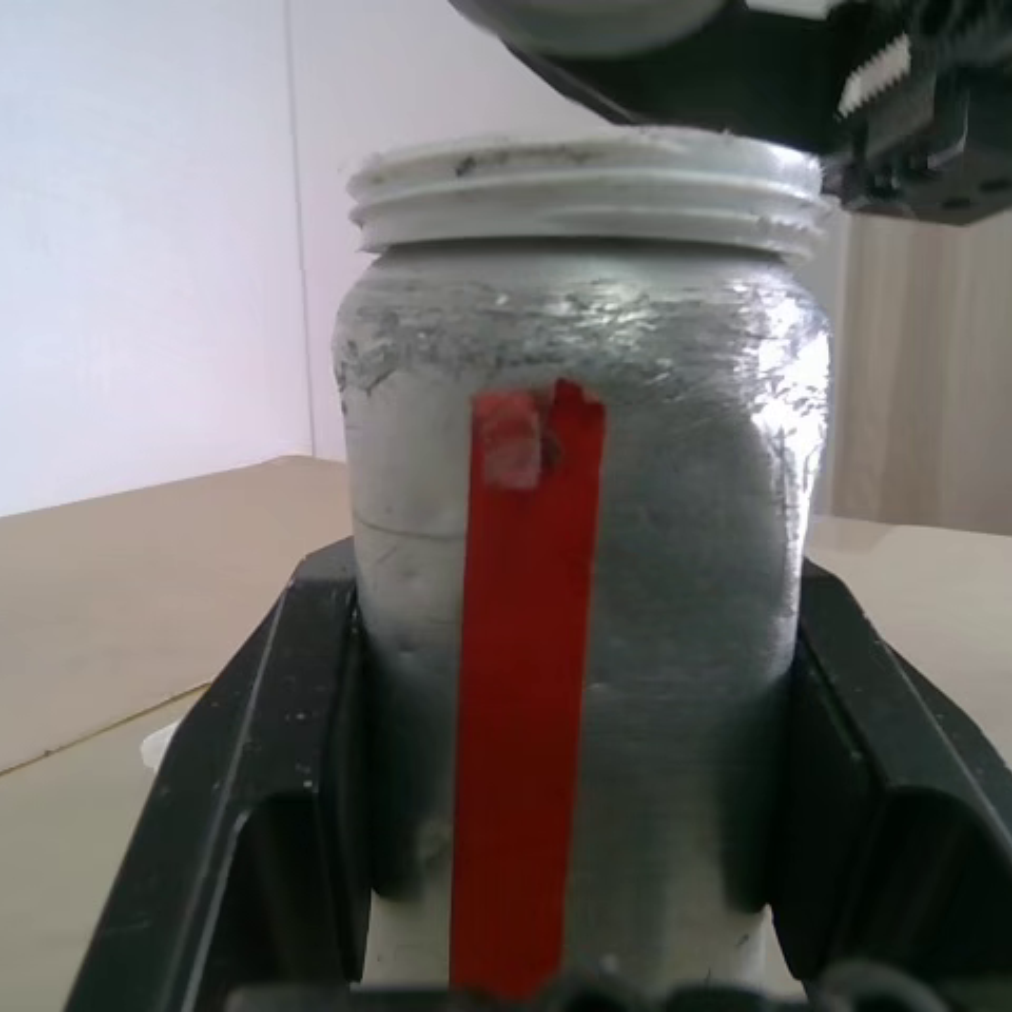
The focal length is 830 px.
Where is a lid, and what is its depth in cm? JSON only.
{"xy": [625, 180], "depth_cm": 5.8}
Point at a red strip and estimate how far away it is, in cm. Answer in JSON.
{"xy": [536, 452], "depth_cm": 5.9}
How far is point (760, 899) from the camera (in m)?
0.07
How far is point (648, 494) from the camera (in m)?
0.06
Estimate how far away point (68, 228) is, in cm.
68.2
